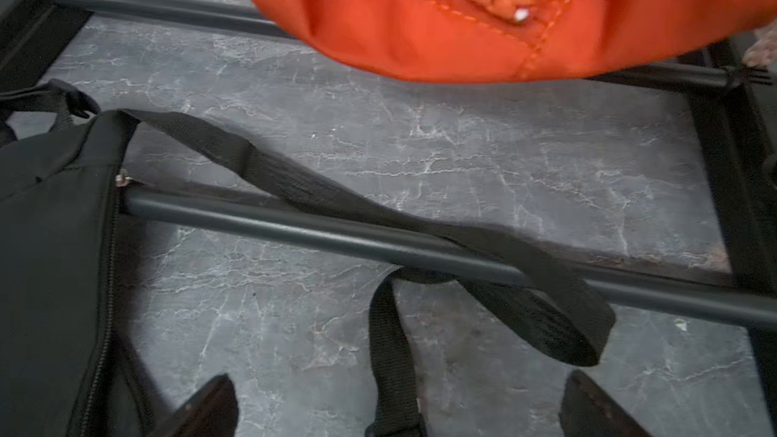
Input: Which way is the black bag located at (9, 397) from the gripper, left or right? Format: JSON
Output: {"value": "left"}
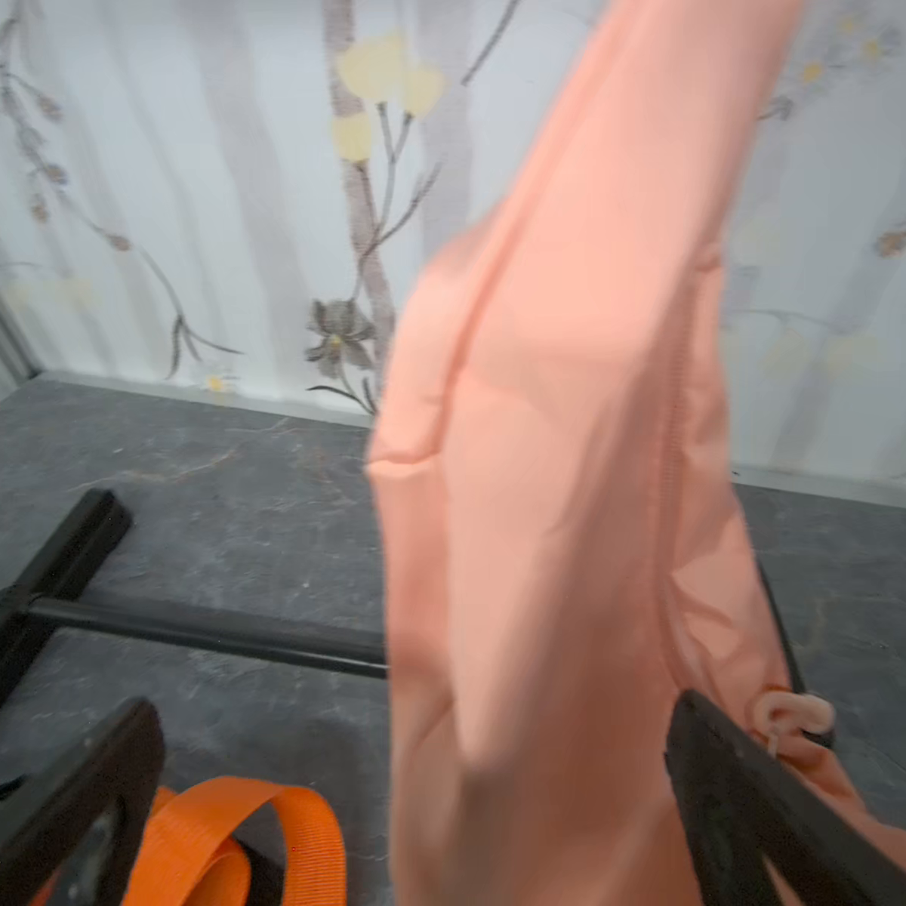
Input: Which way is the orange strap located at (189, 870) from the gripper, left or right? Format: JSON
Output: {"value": "left"}
